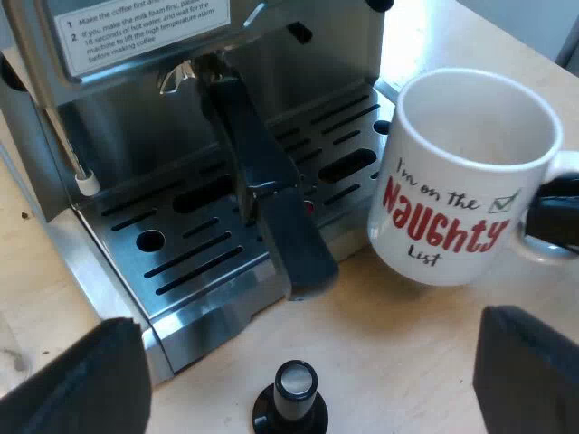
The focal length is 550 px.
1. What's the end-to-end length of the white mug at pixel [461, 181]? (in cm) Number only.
13.3
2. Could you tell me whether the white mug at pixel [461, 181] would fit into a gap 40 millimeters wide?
No.
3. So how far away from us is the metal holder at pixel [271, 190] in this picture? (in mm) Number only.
227
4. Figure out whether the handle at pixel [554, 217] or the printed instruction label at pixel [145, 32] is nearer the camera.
printed instruction label
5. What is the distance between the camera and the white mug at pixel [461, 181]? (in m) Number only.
0.280
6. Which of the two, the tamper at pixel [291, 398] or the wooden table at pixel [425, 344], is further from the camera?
wooden table
